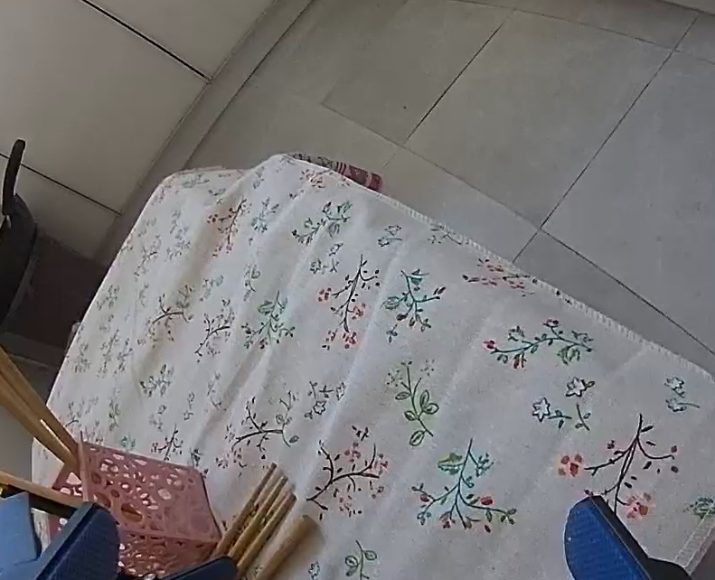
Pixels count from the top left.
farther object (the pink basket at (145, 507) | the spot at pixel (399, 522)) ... The pink basket at (145, 507)
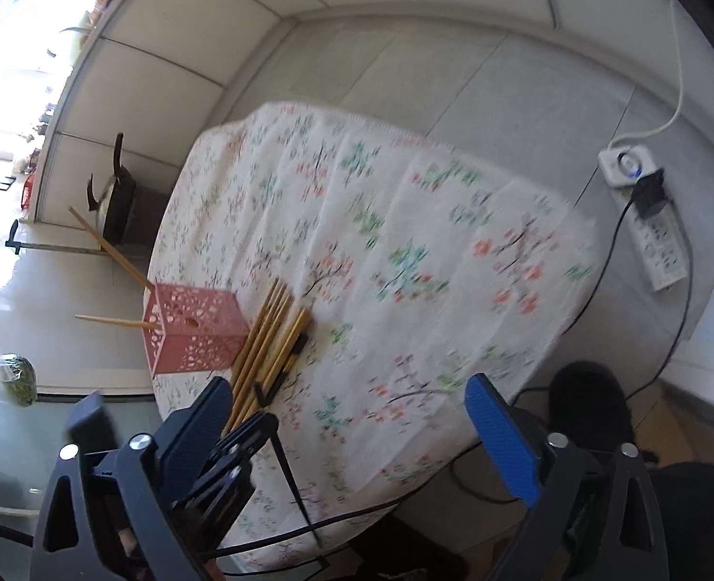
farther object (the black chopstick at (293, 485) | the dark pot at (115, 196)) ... The dark pot
